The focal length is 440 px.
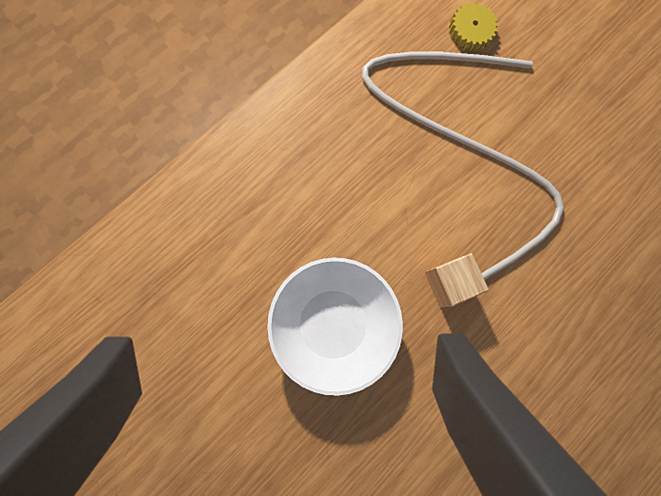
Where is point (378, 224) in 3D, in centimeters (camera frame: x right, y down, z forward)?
(4.6, -2.2, 41.2)

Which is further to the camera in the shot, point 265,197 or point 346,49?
point 346,49

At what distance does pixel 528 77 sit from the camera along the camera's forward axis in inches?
17.61

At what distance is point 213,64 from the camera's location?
1399 mm

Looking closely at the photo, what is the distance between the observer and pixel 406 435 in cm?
38.3

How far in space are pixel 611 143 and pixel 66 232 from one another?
4.457ft

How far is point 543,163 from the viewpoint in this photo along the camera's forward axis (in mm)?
433

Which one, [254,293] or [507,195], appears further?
[507,195]

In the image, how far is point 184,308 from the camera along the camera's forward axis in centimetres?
38.8

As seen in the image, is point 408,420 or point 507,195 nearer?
point 408,420

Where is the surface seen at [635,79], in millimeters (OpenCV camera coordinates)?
(319, -176, 455)

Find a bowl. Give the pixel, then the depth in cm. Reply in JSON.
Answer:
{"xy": [335, 326], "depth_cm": 39.0}

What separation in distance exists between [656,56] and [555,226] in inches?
8.95

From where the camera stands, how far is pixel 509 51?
1.478ft

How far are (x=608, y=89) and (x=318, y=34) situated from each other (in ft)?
3.855

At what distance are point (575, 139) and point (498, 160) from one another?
8.5 centimetres

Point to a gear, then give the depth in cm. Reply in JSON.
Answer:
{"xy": [473, 27], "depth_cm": 43.8}

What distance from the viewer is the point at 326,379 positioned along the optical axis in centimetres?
36.8

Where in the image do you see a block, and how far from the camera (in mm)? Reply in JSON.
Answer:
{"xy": [456, 281], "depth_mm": 372}

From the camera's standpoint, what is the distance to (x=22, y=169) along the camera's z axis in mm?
1305
